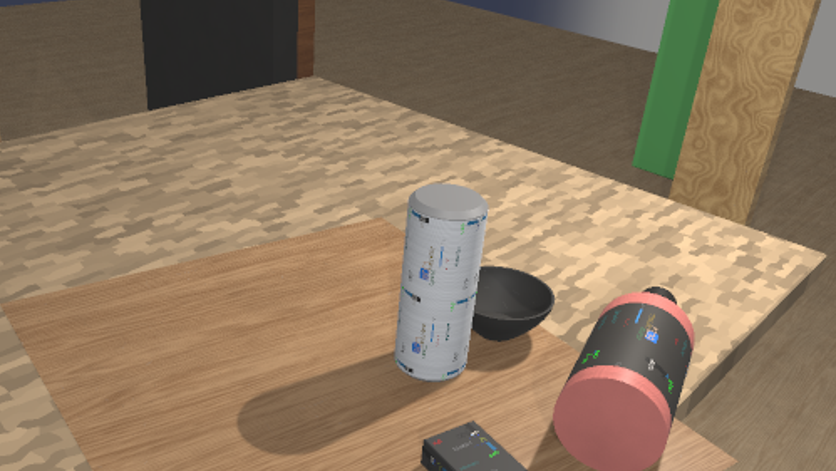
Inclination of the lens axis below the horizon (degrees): 26°
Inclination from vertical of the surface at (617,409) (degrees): 0°
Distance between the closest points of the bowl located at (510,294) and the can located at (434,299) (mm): 7 millimetres
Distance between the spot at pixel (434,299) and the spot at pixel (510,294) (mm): 138 millimetres
